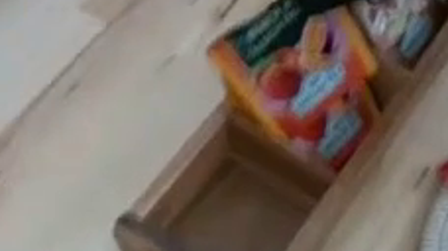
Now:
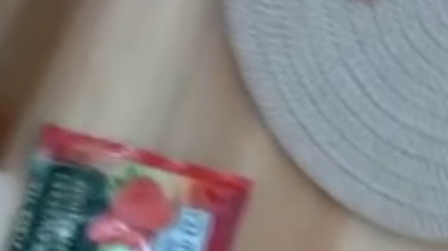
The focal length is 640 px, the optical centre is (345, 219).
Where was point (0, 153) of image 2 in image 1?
out of view
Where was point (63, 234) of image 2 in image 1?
out of view
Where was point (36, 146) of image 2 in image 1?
out of view
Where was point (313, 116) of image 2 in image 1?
out of view
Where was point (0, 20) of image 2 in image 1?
out of view
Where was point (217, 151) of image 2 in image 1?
out of view
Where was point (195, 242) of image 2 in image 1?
out of view
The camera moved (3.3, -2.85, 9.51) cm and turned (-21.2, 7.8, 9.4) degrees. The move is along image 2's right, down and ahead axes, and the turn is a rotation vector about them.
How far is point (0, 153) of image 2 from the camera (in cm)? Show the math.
In image 1: out of view, so can't triangulate
Estimated depth ≈ 21.9 cm
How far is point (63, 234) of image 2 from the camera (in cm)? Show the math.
In image 1: out of view, so can't triangulate
Estimated depth ≈ 22.0 cm
